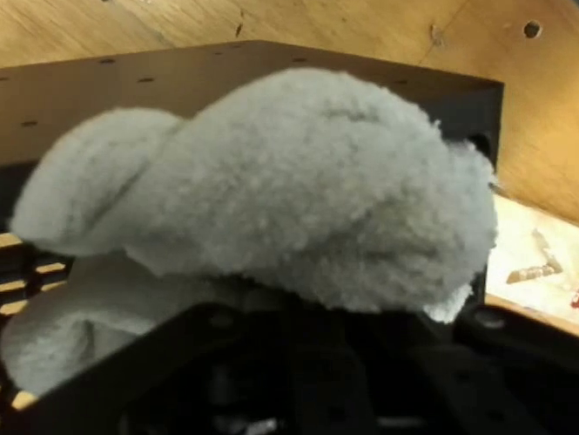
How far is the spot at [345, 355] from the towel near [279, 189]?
About 3.1 cm.
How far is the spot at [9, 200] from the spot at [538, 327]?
About 10.6 cm.
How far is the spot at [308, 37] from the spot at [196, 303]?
About 22.6 cm.
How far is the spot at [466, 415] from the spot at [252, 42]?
About 23.9 cm.
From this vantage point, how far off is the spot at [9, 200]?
Somewhere near 12.4 cm.
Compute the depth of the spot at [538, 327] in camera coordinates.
It's 12.9 cm away.
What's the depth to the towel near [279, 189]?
It's about 11.7 cm away.
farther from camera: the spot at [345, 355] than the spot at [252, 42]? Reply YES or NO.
NO
